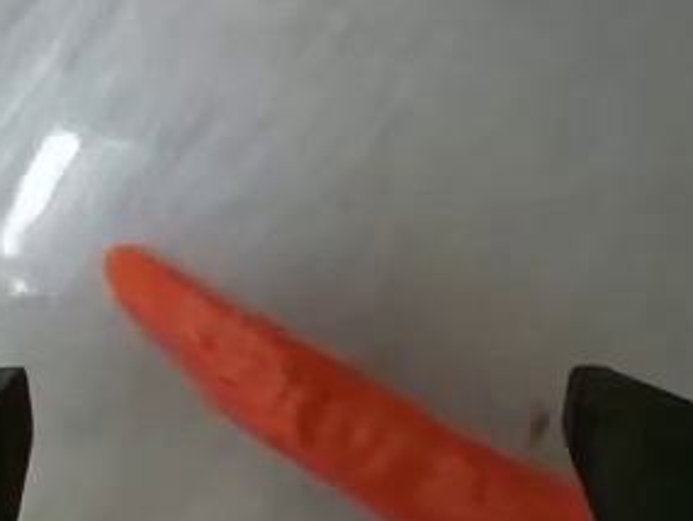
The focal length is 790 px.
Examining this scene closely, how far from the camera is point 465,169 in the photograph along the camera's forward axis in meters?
0.206

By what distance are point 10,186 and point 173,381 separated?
0.206 feet

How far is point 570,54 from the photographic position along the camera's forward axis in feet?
0.694

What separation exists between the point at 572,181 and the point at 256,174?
0.266 ft

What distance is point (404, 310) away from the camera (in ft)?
0.668

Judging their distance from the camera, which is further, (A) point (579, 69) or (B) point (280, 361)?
(A) point (579, 69)

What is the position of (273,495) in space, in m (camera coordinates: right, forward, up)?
(-0.019, 0.197, -0.059)

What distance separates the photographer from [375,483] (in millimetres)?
190

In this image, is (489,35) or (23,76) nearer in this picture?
(23,76)

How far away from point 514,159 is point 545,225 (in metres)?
0.019

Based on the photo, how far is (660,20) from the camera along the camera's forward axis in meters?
0.216

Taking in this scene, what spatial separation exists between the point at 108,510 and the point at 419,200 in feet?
0.361

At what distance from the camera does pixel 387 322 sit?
0.665ft

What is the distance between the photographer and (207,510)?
0.636ft

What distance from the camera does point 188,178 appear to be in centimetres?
19.2

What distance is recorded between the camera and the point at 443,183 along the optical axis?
0.674 ft

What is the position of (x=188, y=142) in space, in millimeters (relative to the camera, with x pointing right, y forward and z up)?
(-40, 192, 29)

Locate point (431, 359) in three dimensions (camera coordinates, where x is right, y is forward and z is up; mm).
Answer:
(21, 205, -25)

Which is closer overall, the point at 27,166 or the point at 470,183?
the point at 27,166

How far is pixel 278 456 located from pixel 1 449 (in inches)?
4.53

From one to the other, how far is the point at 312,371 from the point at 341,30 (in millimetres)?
85
